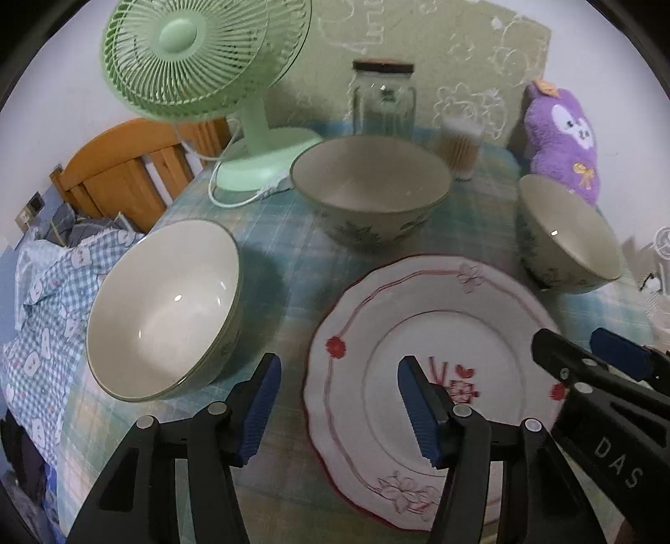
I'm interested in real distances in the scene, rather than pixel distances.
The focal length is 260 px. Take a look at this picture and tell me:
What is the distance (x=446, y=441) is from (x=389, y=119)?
0.951ft

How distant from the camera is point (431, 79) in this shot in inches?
10.77

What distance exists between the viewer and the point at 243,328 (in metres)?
0.185

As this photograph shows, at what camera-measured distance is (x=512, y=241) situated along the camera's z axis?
0.221 metres

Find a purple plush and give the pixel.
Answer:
(561, 138)

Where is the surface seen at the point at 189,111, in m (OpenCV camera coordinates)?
(-0.145, -0.176, 0.173)

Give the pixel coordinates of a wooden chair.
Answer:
(117, 172)

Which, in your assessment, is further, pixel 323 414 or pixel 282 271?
pixel 282 271

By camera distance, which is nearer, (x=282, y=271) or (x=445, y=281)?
(x=445, y=281)

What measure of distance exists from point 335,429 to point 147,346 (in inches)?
5.79

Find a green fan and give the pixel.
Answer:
(201, 55)

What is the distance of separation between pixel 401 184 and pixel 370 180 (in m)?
0.029

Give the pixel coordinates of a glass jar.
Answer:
(383, 101)

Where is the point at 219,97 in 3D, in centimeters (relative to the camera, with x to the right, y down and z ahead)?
(-10.9, -18.0, 16.9)

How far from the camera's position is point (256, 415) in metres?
0.077

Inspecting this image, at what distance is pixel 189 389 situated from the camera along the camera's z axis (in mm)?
109

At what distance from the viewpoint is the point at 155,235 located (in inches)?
5.97

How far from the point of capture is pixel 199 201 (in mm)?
288

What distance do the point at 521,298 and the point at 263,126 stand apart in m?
0.347

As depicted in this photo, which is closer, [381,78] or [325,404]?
[325,404]

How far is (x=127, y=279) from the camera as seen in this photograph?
143 millimetres
